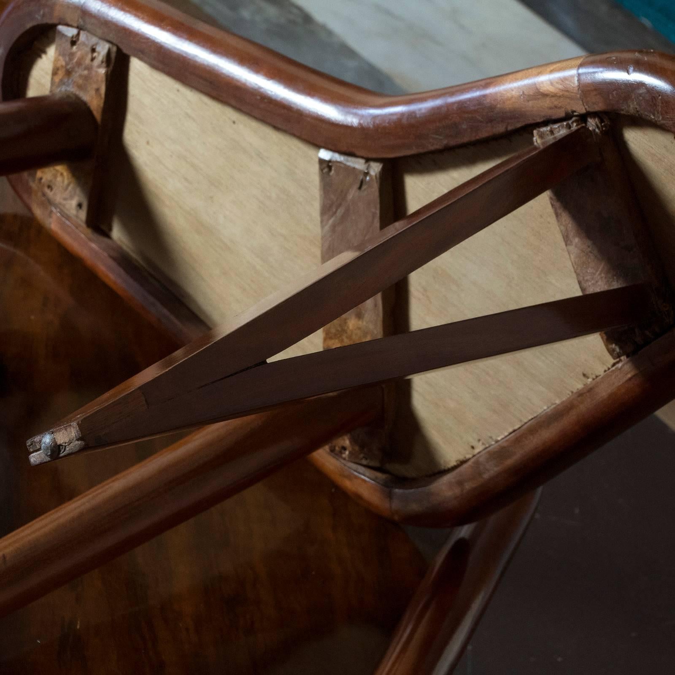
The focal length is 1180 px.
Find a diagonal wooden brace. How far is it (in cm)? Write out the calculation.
Pixel: (341, 292)
Endpoints: (33, 457), (596, 159)
Span in pixels = sqrt((596 - 33)^2 + (457 - 159)^2) = 637 px
Real span ≈ 47.0 cm
Depth = focal length * real span / span in pixels = 1180 * 47.0 / 637 = 87.1 cm
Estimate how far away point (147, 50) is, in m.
1.235
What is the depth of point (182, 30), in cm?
120.2
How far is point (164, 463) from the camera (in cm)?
105.0
